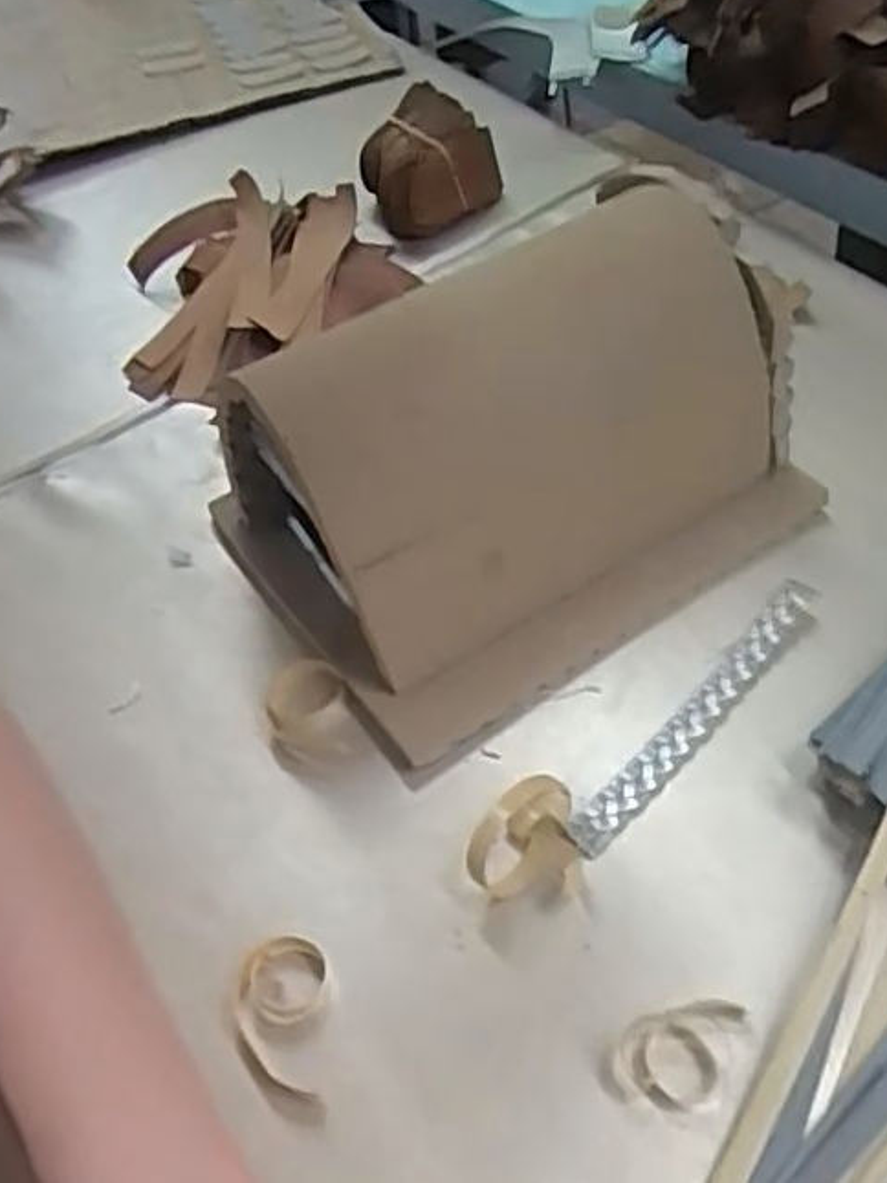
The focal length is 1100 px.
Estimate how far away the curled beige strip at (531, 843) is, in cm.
36.4
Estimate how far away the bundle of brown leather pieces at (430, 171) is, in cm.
62.9
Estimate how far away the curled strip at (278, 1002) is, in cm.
33.9
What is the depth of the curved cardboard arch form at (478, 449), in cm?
43.0
